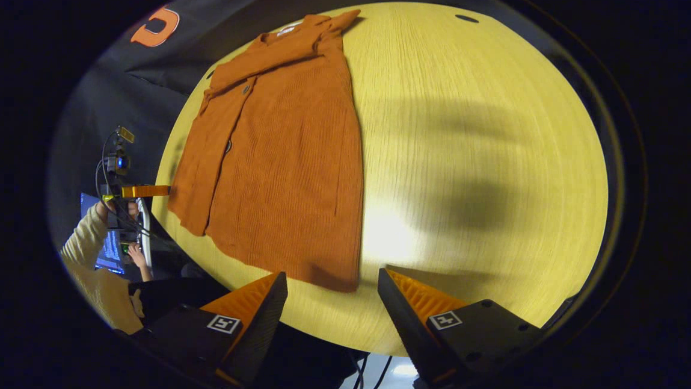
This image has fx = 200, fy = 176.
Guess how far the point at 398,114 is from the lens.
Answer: 17.1 centimetres
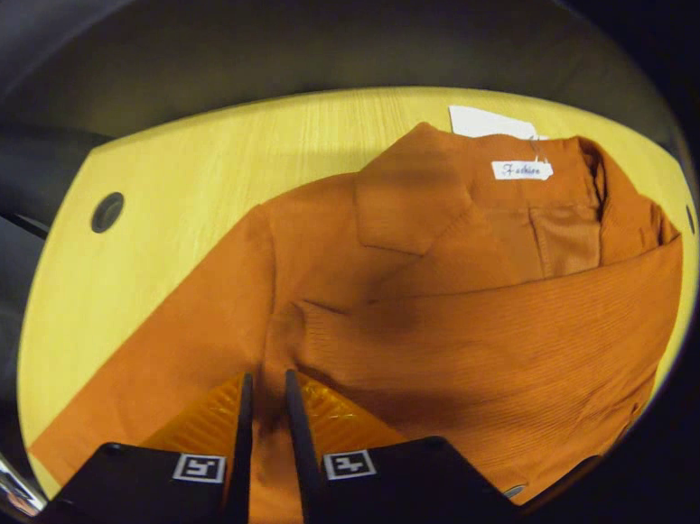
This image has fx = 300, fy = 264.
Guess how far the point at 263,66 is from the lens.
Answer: 20.9 centimetres
